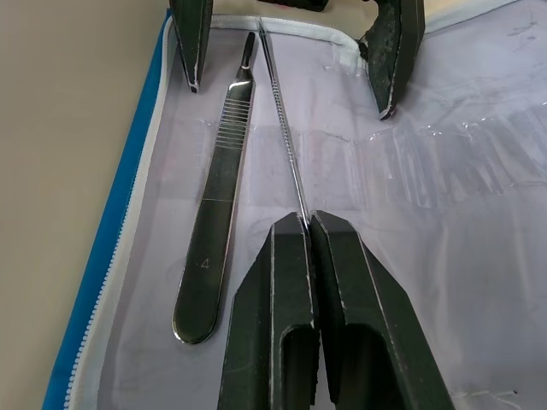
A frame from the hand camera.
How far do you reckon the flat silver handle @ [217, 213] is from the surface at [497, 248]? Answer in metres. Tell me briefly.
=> They're about 0.088 meters apart.
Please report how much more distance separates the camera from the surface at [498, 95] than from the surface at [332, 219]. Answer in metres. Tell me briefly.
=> It's 0.039 meters farther away.
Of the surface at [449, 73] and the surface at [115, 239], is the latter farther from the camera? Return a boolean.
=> False
